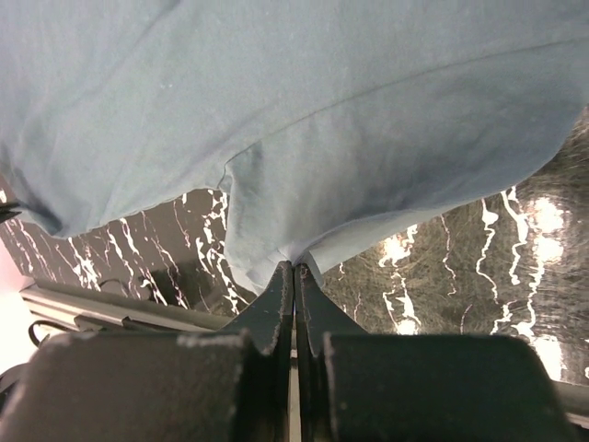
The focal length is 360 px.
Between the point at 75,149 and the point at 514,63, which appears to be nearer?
the point at 514,63

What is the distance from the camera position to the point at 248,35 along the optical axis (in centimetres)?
21.1

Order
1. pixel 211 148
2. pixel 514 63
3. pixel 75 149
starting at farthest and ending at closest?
pixel 75 149 > pixel 211 148 > pixel 514 63

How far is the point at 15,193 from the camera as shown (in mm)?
485

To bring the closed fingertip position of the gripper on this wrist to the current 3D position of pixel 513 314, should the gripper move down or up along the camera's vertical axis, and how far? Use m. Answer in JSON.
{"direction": "down", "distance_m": 0.031}

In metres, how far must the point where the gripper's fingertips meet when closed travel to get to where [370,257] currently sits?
0.096

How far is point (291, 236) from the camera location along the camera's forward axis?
9.90 inches

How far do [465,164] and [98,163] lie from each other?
328mm

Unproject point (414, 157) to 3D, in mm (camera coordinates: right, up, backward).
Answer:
(62, 36, -190)

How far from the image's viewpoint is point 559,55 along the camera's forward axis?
14.4 cm

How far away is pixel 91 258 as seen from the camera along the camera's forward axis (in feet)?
1.461

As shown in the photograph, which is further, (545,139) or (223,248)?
(223,248)

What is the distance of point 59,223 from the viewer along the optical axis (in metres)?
0.448

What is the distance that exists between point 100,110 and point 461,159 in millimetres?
296

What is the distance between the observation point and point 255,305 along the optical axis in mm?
100

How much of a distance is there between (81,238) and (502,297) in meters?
0.449

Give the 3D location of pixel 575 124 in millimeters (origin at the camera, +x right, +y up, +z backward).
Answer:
(117, 42, -151)

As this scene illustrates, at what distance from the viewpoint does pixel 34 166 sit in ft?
1.379

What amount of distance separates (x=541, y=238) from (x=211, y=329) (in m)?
0.303

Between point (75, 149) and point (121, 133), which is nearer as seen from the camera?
point (121, 133)

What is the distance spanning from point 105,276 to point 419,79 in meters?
0.427

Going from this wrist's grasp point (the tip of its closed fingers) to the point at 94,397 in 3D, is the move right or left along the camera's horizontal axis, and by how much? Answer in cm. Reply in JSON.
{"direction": "left", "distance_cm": 1.6}

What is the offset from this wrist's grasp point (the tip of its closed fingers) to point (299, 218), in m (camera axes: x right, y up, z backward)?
(0.003, 0.024, -0.094)

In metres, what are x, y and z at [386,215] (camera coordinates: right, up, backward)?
(0.050, 0.005, -0.204)

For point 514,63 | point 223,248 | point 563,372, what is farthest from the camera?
point 223,248

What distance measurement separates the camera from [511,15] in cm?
14.6

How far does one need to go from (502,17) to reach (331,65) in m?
0.081
